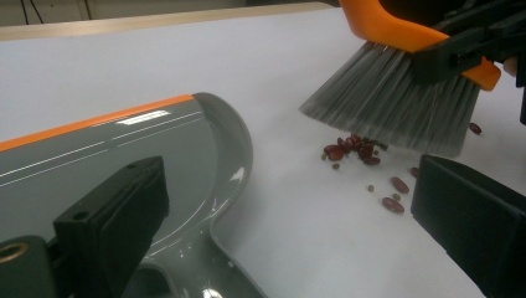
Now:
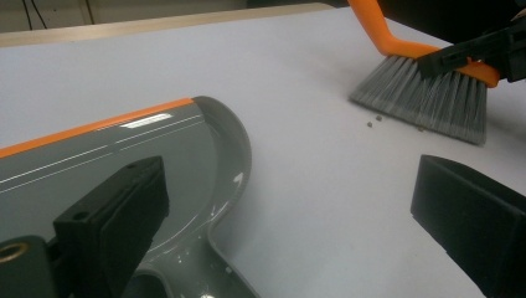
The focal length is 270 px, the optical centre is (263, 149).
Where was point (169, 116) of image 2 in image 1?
[169, 112]
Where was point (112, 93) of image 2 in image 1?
[111, 89]
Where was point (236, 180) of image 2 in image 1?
[237, 177]
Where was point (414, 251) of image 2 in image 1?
[413, 248]
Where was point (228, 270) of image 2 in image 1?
[231, 264]
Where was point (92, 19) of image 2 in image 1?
[89, 14]
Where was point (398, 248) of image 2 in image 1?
[397, 245]
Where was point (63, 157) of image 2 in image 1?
[63, 151]
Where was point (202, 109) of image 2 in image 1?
[203, 106]
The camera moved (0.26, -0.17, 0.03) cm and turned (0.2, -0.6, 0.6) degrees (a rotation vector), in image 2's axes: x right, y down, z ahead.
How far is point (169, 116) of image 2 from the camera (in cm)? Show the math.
Match in image 1: (169, 112)
Lens distortion: small
Corrected for the turn = (169, 112) rotated by (-0.2, 0.6, -0.6) degrees = (172, 114)
Parallax in x = 172 - 169 = 3 px, too small to triangulate
Depth: about 23.4 cm
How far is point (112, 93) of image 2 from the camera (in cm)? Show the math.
Match in image 1: (111, 89)
Lens distortion: small
Corrected for the turn = (111, 89) rotated by (-0.2, 0.6, -0.6) degrees = (114, 92)
Parallax in x = 114 - 112 = 2 px, too small to triangulate
Depth: about 25.3 cm
